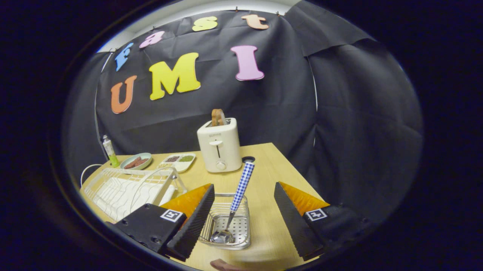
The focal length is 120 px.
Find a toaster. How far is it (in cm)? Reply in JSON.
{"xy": [219, 148], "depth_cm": 34.9}
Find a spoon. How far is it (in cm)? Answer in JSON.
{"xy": [239, 193], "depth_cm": 13.7}
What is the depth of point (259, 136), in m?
0.74
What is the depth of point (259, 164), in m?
0.45
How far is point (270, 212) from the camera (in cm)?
20.8
